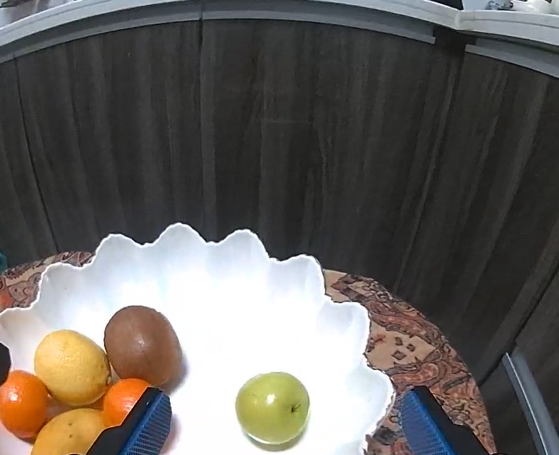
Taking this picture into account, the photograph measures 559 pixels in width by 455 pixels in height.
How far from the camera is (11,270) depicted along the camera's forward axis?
0.353 metres

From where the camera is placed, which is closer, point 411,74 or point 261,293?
point 261,293

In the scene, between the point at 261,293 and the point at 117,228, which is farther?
the point at 117,228

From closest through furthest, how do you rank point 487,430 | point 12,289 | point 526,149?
point 487,430 < point 12,289 < point 526,149

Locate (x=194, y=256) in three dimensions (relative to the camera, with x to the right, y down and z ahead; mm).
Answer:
(-76, 25, 309)

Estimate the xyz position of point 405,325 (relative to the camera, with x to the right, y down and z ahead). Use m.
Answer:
(0.122, 0.091, 0.317)

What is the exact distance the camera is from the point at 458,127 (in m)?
0.550

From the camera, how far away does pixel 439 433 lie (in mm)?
75

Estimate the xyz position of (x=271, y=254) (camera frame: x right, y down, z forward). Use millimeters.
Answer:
(-17, 59, 780)

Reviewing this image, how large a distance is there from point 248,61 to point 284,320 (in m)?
0.472

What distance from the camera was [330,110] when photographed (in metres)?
0.614

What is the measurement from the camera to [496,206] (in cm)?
43.0

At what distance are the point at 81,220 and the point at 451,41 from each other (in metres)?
0.850

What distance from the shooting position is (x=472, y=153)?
504mm

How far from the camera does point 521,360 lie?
0.344m

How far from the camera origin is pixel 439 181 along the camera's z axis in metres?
0.623

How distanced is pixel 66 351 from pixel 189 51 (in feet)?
1.738

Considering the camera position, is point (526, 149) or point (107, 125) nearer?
point (526, 149)

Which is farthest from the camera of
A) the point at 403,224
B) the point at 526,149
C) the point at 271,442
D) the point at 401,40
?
the point at 403,224

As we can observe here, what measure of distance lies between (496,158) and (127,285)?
0.486 m

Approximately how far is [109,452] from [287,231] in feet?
2.255

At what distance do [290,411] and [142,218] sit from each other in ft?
2.094

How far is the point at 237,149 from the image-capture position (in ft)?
2.152
